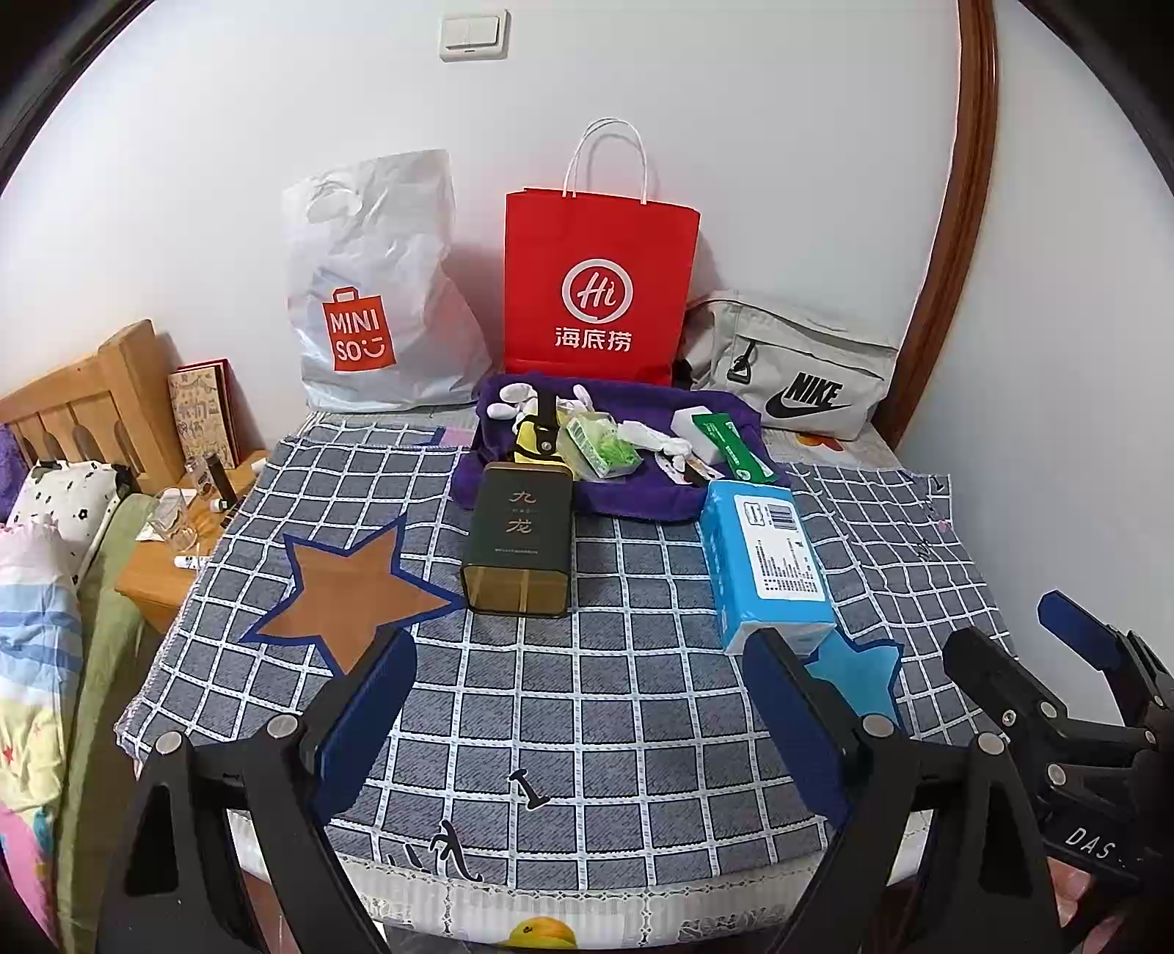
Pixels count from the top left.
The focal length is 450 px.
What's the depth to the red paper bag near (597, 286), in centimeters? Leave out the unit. 49.8
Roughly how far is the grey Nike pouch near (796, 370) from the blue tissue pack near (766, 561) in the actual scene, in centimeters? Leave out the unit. 34.3
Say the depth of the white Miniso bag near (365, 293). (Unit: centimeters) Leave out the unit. 40.2
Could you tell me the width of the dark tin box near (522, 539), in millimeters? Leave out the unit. 76
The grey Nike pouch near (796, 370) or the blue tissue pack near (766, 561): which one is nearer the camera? blue tissue pack
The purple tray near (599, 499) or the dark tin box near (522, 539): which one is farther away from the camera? purple tray
